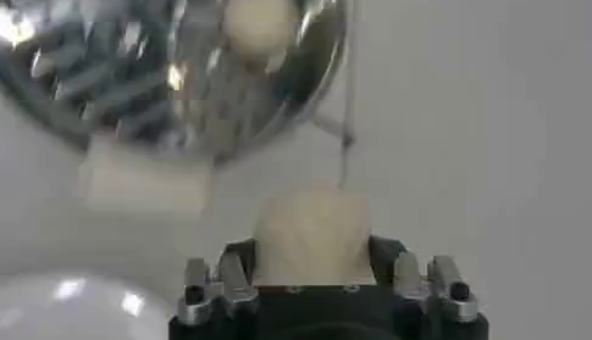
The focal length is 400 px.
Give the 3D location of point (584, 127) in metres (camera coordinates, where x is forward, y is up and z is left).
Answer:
(0.864, 0.094, -0.632)

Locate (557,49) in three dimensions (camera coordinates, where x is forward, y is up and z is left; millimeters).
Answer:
(864, 267, -578)

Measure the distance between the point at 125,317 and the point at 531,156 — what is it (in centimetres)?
75.9

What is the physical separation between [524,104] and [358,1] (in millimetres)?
408

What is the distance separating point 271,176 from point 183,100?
0.700 ft

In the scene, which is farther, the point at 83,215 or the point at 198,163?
the point at 83,215

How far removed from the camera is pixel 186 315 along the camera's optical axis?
123mm

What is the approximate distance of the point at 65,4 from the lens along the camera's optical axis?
0.31 m

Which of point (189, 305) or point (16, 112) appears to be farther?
point (16, 112)

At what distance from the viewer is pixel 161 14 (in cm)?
34.7

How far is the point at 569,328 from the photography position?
2.504 ft

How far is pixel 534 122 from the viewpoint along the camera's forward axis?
0.80 meters

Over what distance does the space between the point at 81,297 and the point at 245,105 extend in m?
0.25

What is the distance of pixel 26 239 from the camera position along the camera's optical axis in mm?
395

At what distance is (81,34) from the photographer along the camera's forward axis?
0.31 metres

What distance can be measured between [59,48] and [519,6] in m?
0.88

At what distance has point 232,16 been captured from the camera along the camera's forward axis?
361 millimetres

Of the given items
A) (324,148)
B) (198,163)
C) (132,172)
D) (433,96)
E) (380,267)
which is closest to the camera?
(380,267)

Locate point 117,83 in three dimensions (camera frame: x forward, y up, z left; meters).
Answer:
(0.322, 0.071, 0.146)

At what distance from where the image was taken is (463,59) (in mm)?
728

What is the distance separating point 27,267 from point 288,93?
0.31 metres

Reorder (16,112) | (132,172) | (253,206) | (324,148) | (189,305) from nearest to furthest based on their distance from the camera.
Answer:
(189,305) < (132,172) < (16,112) < (253,206) < (324,148)

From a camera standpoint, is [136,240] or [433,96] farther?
[433,96]
